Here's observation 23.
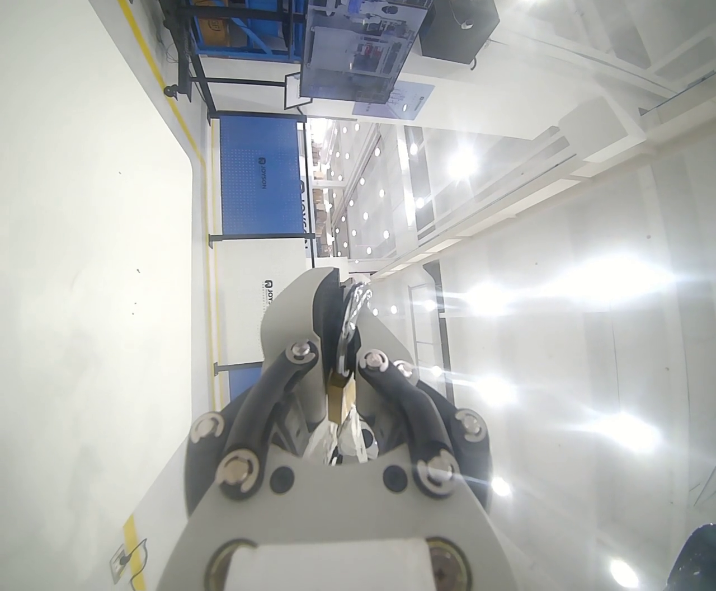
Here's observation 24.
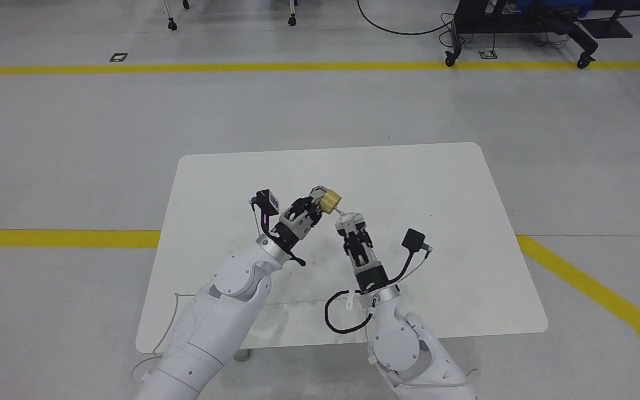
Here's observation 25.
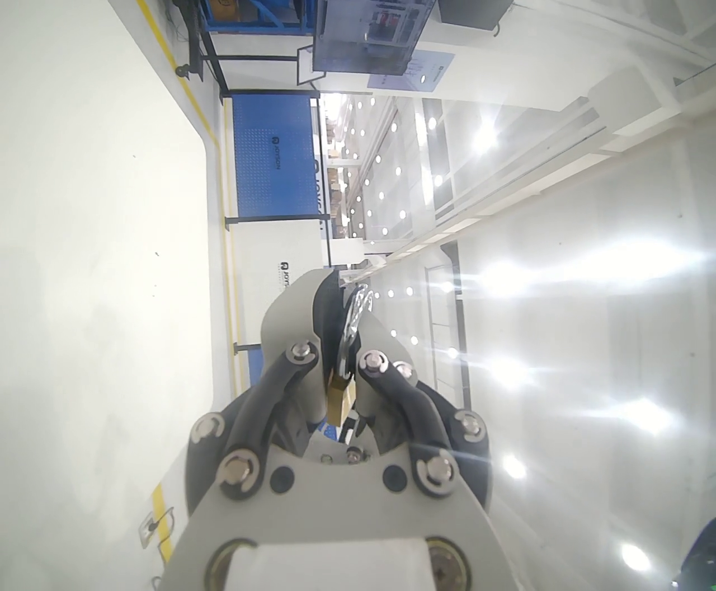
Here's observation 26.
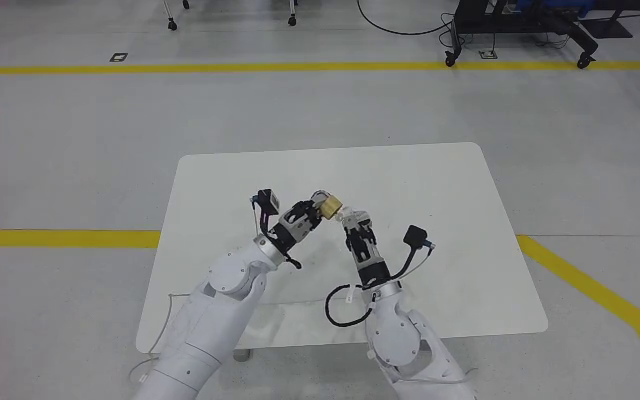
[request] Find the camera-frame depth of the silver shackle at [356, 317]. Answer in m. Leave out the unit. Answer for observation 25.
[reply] 0.11
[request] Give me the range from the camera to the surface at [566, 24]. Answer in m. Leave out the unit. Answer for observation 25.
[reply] 2.56
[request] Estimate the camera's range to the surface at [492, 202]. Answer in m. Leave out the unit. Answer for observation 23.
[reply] 4.06
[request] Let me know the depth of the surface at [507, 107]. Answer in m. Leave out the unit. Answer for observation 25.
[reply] 3.78
